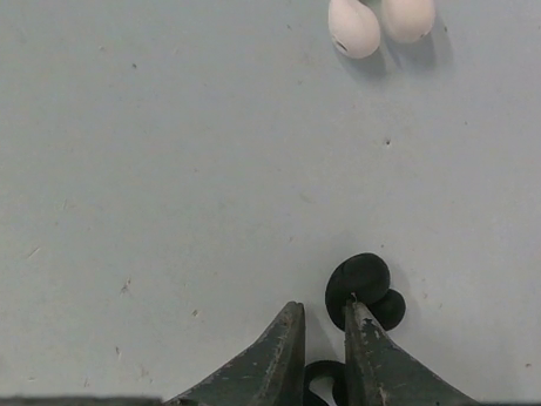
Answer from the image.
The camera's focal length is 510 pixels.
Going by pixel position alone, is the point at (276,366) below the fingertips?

yes

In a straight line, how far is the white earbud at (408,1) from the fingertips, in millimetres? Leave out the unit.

86

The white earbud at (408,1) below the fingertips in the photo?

no

